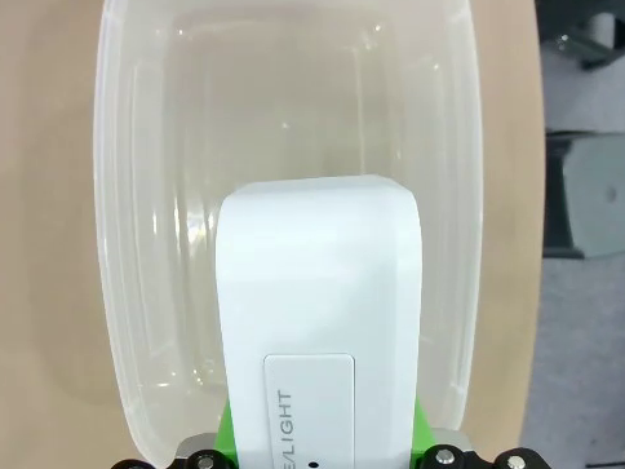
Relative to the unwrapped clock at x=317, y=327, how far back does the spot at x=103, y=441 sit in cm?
Looks like 25.7 cm.
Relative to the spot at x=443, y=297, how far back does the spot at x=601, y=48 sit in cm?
Looks like 84.0 cm.
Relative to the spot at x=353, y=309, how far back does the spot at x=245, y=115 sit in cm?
Looks like 24.2 cm.
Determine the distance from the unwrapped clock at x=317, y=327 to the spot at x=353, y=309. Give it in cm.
About 0.9 cm.
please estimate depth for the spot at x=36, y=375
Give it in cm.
34.3 cm, roughly.
